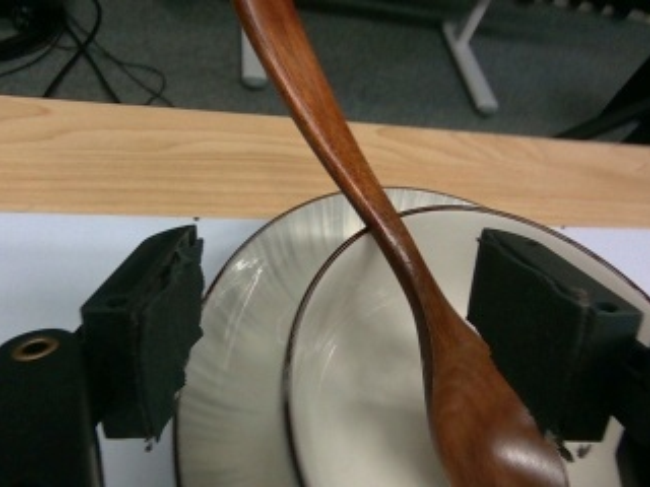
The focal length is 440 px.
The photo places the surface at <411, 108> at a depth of 134 cm.
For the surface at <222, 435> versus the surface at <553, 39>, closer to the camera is the surface at <222, 435>.
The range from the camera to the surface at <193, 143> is 25 cm.
